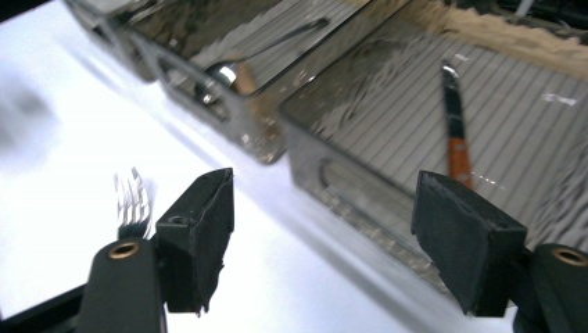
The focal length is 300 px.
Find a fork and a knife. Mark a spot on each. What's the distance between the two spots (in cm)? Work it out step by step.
Fork: pixel (133, 206), depth: about 23.7 cm
Knife: pixel (459, 167), depth: about 22.4 cm
Difference in the image plane: about 25.2 cm
Depth difference = 23.7 - 22.4 = 1.3 cm
Total distance = sqrt(difference in the image plane^2 + depth difference^2) = sqrt(25.2^2 + 1.3^2) = 25.2 cm
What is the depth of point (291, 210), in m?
0.221
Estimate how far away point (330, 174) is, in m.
0.175
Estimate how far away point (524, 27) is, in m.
0.275
